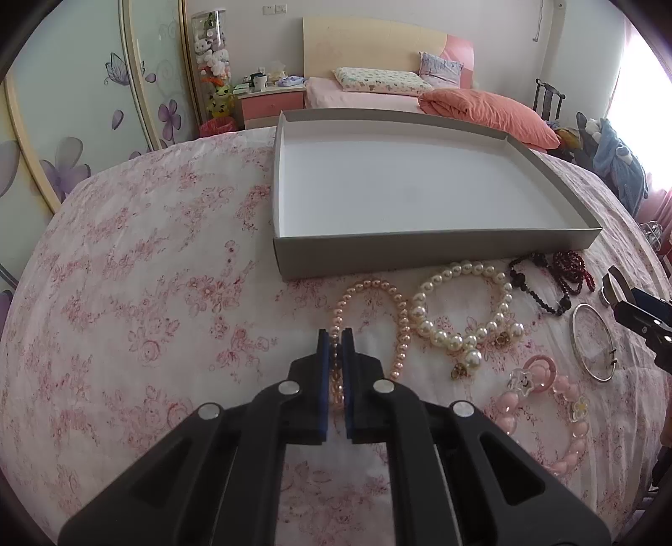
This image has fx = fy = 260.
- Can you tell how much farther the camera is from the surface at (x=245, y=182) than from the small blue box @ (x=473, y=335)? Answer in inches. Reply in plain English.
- I don't see any small blue box in this image.
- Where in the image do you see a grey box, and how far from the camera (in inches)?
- (x=437, y=247), 5.5 inches
